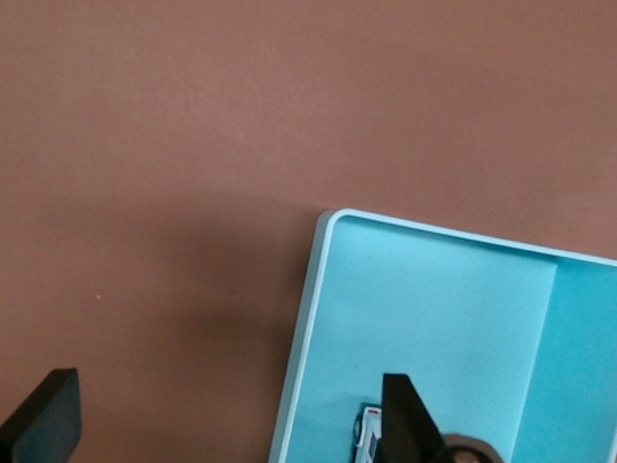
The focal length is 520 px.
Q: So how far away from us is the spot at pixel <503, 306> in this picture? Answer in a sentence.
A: The spot at pixel <503, 306> appears at a camera distance of 482 mm.
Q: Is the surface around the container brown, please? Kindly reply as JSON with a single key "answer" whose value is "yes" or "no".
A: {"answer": "yes"}
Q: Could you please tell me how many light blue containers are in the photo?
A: There is one light blue container in the photo.
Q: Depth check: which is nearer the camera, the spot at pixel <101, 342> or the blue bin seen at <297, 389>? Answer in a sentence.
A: Depth-wise, of the spot at pixel <101, 342> and the blue bin seen at <297, 389>, the nearer is the blue bin seen at <297, 389>.
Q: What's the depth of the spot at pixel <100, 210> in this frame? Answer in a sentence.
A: The z-distance from the camera to the spot at pixel <100, 210> is 424 mm.
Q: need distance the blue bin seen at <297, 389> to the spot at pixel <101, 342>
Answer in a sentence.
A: The vector from the blue bin seen at <297, 389> to the spot at pixel <101, 342> has a length of 185 mm.
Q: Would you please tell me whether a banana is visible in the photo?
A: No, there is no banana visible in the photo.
